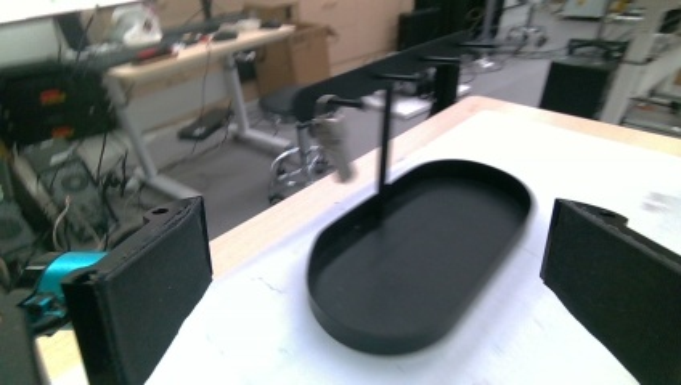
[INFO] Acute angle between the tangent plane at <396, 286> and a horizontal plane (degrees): 1
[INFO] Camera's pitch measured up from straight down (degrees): 55
